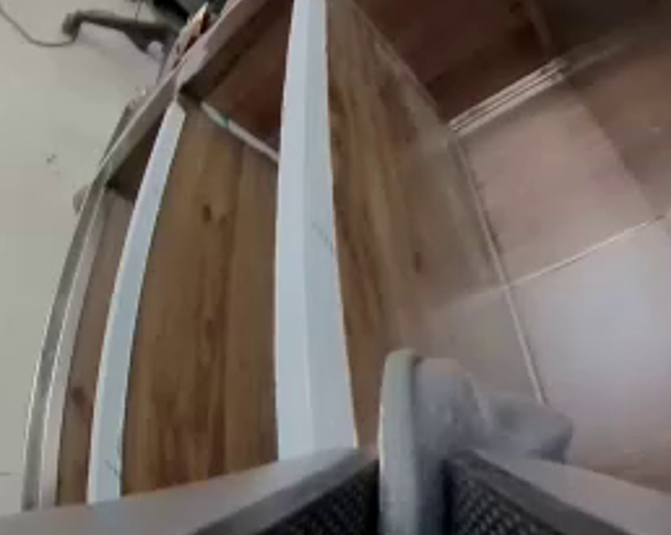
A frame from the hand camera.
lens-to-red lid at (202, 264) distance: can't see any red lid
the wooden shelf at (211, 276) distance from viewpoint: 0.55 metres
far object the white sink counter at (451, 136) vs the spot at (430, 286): white sink counter not visible
